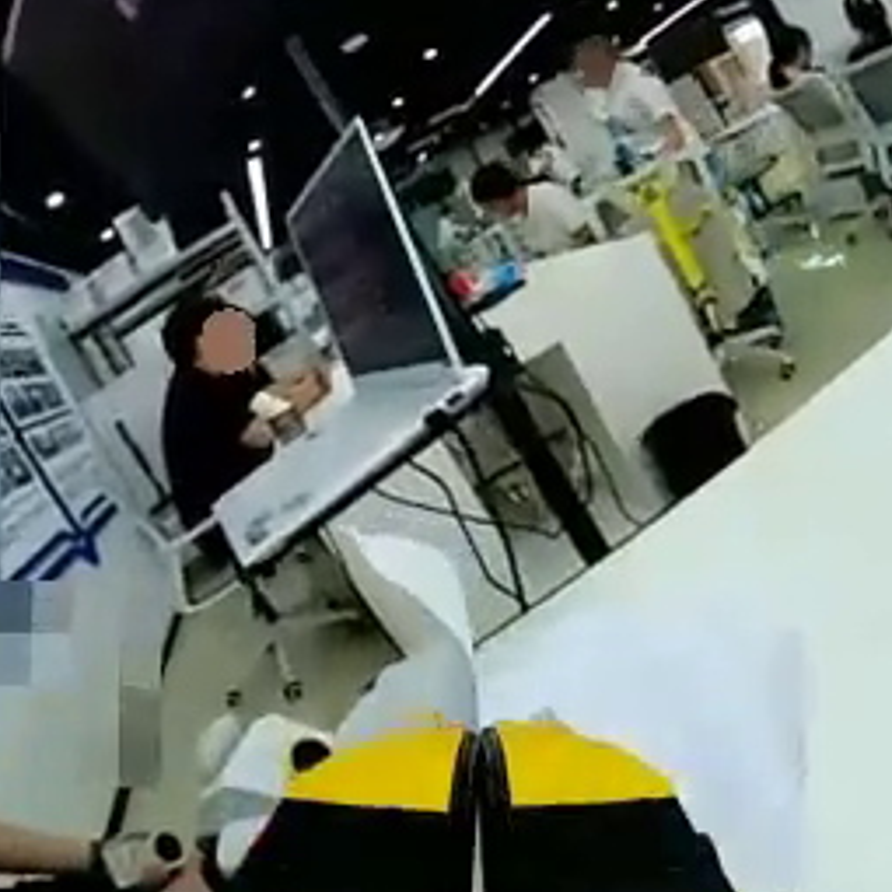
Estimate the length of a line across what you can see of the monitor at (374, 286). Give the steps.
Physical span ≈ 22.4 cm
Opposite edges: (322, 166), (409, 365)
Span in the image = sqrt((409 - 322)^2 + (365 - 166)^2) = 217 px
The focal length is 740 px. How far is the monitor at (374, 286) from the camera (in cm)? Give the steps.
Distance = focal length * physical span / span in the image = 740 * 22.4 / 217 = 76.4 cm
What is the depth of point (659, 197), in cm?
216.8
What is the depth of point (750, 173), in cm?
428.7
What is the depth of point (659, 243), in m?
2.085
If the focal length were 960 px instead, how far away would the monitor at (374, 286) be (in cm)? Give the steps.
Distance = focal length * physical span / span in the image = 960 * 22.4 / 217 = 99.1 cm
